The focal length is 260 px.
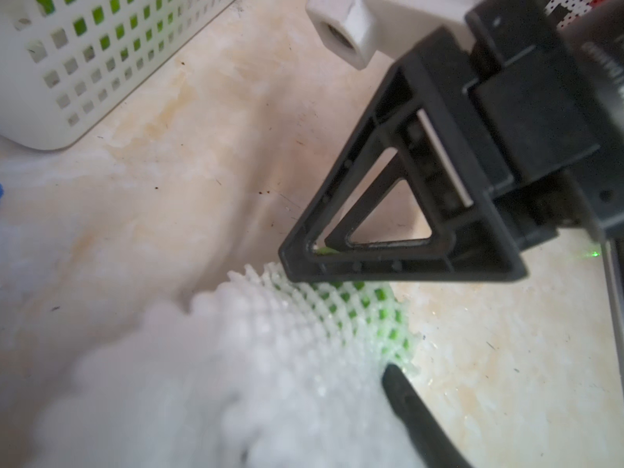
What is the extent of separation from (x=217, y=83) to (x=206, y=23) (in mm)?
59

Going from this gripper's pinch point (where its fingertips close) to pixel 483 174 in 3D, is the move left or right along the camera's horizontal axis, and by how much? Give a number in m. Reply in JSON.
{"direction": "right", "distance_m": 0.036}

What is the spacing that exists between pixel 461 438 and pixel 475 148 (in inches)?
6.29

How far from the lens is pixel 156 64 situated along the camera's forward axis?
189mm

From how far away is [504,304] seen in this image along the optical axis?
18.5 centimetres

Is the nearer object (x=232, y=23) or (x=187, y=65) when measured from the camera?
(x=187, y=65)

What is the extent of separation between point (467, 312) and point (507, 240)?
5.51 inches

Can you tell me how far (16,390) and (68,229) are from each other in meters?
0.07

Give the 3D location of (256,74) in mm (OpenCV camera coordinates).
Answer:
(-45, -122, 216)

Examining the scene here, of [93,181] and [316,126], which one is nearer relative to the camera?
[93,181]

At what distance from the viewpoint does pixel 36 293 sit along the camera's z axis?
131 mm

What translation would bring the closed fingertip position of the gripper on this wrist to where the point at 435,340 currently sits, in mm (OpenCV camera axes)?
(74, 14, 68)

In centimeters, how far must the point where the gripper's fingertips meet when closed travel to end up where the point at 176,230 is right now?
11.4

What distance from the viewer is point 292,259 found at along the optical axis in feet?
0.35

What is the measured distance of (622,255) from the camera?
0.728 ft

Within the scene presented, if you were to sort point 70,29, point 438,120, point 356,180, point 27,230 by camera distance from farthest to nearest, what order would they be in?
point 27,230, point 70,29, point 356,180, point 438,120

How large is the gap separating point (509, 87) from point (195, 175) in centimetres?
16.5

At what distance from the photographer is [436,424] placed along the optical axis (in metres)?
0.07

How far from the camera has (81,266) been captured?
0.458ft

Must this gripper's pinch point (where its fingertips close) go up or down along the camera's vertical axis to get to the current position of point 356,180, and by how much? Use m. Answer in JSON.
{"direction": "up", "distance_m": 0.066}

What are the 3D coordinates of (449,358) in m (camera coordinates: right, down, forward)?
(0.086, 0.073, 0.162)

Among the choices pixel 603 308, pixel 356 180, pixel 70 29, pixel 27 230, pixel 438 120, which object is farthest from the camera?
pixel 603 308

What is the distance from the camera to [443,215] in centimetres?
7.1

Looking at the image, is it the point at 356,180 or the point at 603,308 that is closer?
the point at 356,180

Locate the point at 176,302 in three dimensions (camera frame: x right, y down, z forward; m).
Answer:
(-0.070, 0.033, 0.141)

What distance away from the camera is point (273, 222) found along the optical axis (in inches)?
6.72

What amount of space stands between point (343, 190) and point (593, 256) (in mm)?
278
